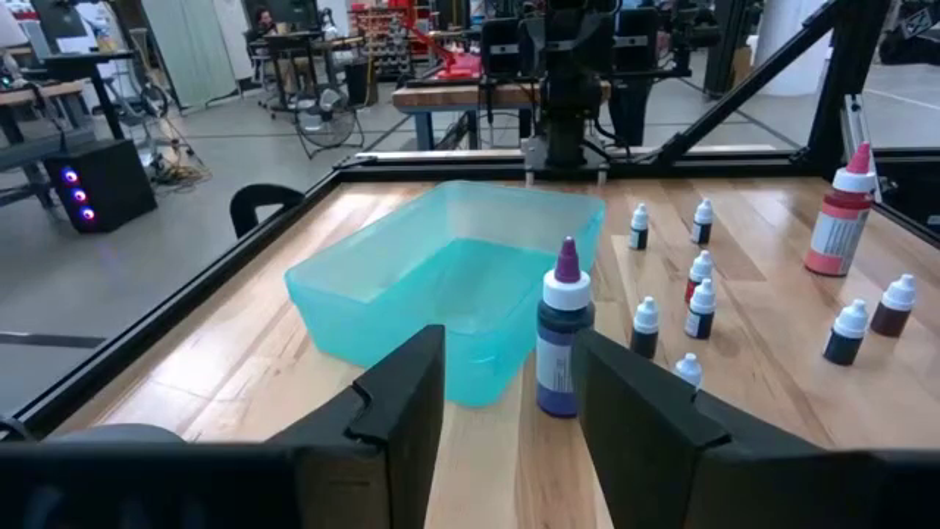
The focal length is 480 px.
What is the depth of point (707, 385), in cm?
32.9
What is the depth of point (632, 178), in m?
0.729
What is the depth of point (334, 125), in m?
4.971
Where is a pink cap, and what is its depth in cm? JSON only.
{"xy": [566, 266], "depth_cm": 26.7}
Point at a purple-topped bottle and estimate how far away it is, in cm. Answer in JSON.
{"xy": [566, 307], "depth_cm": 26.7}
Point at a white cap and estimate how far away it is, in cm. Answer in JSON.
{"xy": [849, 325], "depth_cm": 32.8}
